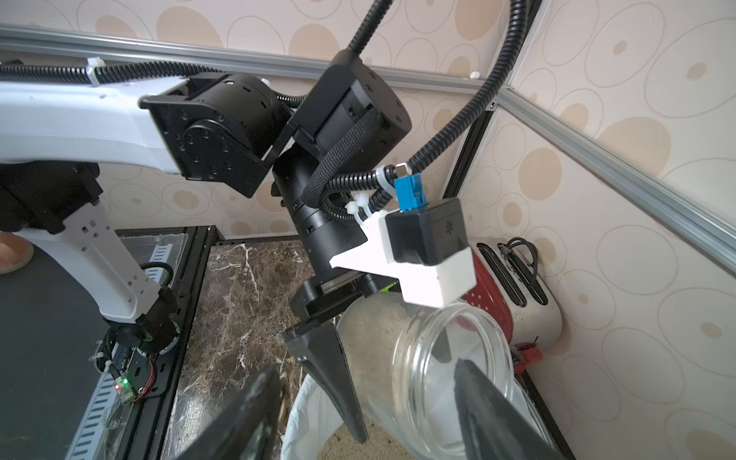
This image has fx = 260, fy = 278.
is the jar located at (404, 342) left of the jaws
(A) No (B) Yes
A
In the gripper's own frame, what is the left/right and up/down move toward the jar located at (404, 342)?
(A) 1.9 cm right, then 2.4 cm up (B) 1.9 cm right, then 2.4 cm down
B
